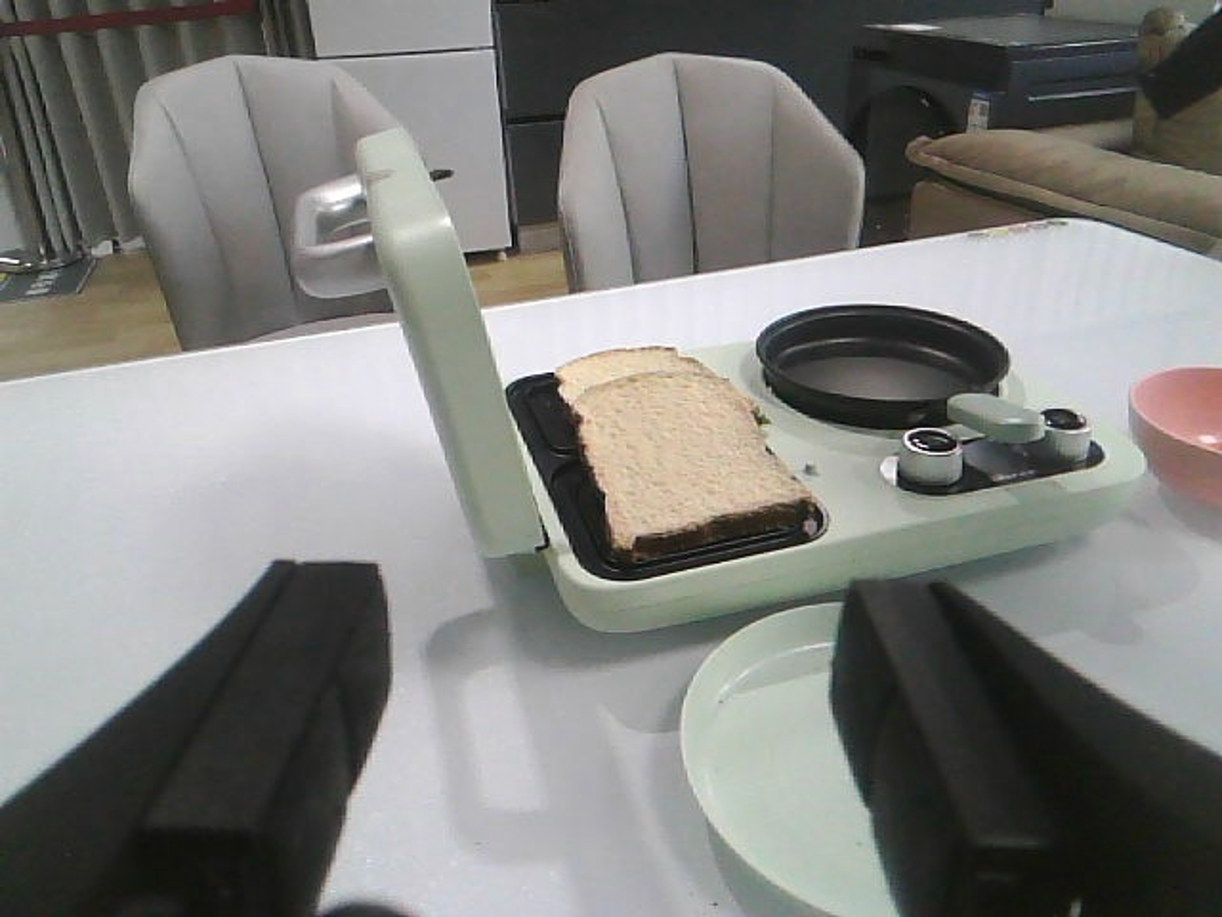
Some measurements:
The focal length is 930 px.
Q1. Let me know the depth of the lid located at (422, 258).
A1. roughly 35.1 cm

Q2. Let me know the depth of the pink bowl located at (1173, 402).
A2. roughly 62.5 cm

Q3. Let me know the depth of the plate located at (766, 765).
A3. roughly 42.0 cm

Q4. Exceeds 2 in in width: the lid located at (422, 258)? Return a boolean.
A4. false

